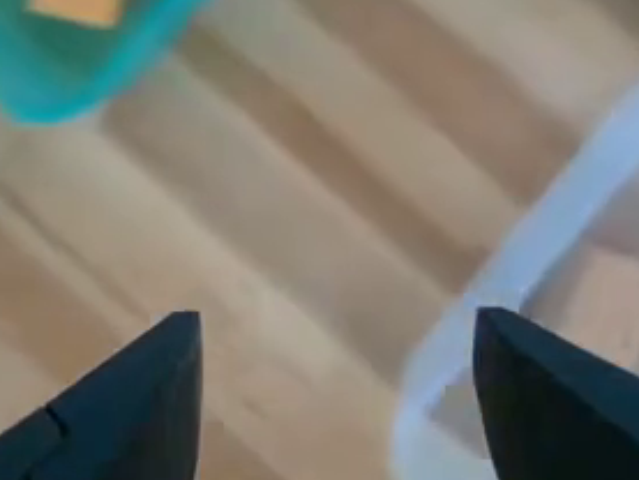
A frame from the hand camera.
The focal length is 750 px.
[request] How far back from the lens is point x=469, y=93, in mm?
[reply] 287 millimetres
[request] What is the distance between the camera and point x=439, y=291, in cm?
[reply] 30.1 centimetres
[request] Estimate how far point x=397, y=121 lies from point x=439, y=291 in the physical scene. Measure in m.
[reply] 0.069 metres
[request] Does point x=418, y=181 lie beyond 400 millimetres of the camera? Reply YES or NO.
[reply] NO
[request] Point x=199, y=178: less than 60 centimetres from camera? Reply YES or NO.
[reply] YES
